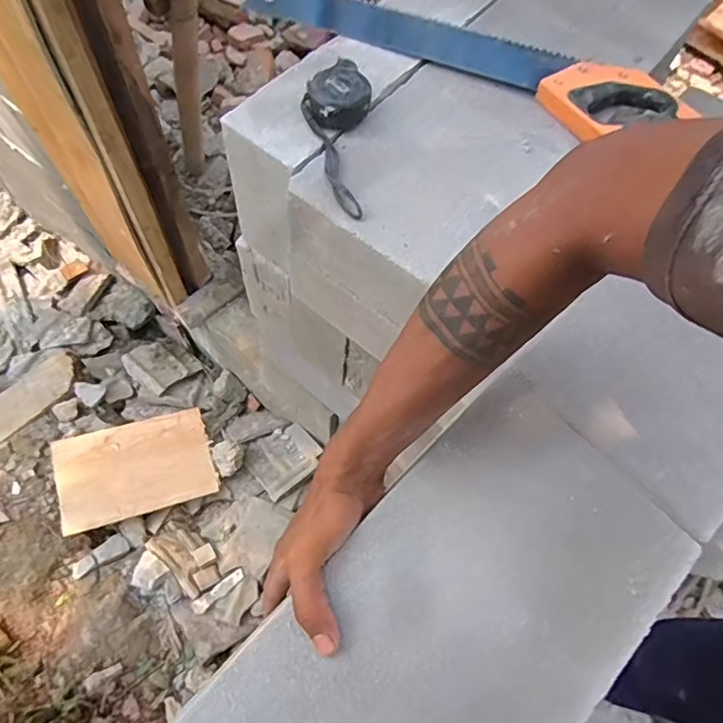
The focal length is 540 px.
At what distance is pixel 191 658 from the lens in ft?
3.731

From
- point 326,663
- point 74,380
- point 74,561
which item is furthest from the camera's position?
point 74,380

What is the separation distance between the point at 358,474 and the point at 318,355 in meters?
0.450

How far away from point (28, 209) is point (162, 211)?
83.3 centimetres

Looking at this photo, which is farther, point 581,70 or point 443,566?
point 581,70

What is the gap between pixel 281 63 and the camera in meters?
1.805

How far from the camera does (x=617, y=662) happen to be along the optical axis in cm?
38.1

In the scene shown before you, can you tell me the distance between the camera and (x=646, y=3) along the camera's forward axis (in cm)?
67.3

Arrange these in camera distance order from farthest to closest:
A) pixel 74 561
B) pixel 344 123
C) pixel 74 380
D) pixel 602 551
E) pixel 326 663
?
pixel 74 380 → pixel 74 561 → pixel 344 123 → pixel 602 551 → pixel 326 663

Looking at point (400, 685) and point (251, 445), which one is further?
point (251, 445)

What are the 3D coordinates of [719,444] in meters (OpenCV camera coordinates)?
(0.291, 0.067, 0.442)

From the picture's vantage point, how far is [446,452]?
41.5cm

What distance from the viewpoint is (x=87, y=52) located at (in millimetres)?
774

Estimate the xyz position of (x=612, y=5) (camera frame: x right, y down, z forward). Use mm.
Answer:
(310, -440, 670)

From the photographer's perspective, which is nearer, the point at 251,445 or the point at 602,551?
the point at 602,551

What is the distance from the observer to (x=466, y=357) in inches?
13.14

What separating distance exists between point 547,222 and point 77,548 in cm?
129.9

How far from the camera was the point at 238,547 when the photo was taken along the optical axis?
125.8 cm

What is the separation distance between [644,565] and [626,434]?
0.320 feet

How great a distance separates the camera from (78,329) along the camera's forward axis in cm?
152.3

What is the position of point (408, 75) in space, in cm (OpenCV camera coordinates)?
(5.1, -31.0, 58.8)

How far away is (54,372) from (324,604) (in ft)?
4.143

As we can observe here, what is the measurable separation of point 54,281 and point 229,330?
2.073ft
